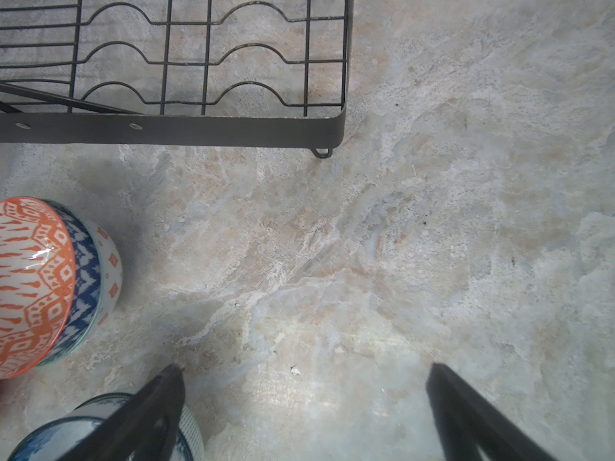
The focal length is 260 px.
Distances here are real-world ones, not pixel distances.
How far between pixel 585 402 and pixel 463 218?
170mm

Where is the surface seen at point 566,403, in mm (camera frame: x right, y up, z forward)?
(216, -134, 212)

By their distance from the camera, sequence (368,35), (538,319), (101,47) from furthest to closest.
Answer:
(101,47) > (368,35) > (538,319)

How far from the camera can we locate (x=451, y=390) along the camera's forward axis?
86 millimetres

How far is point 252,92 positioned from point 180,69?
3.00 inches

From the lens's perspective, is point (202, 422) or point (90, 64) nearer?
point (202, 422)

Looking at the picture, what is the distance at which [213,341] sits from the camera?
0.790 feet

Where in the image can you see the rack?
(196, 130)

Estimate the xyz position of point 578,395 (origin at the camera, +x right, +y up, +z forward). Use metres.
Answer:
(0.225, -0.128, 0.212)

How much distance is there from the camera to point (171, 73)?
0.846 feet

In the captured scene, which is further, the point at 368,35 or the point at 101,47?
the point at 101,47

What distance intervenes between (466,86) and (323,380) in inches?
11.06

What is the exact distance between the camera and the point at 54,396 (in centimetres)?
24.9

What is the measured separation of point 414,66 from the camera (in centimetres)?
24.0

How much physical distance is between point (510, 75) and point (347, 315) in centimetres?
25.1

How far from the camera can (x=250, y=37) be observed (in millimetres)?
252

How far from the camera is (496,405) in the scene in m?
0.217

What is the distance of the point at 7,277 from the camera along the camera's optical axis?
0.168 m
